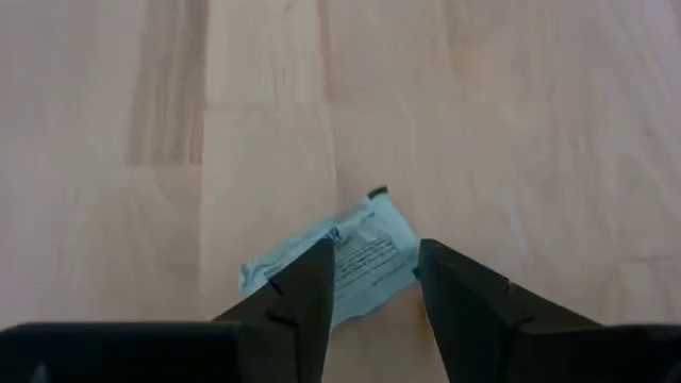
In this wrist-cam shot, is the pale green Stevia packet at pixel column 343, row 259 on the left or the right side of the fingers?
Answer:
Left
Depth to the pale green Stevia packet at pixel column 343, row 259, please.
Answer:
11 centimetres
